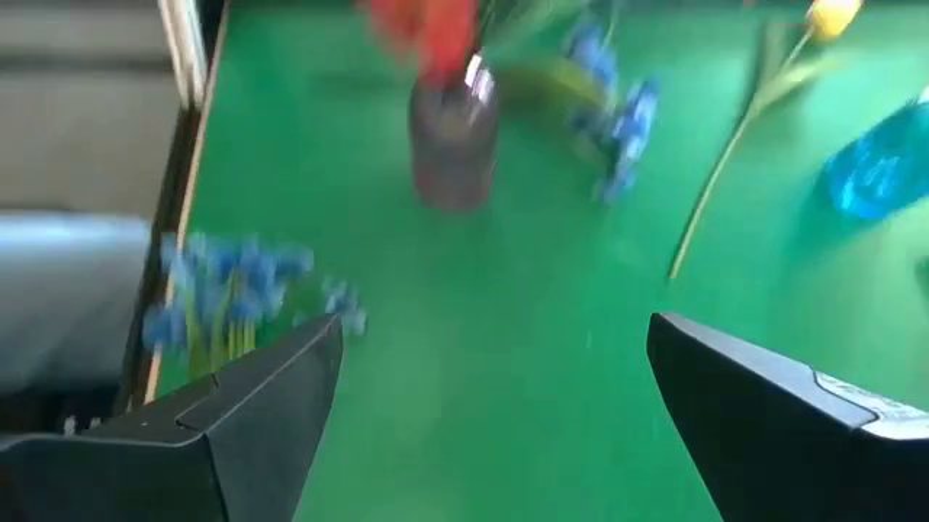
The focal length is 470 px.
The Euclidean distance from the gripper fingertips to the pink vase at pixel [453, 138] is 21 centimeters.
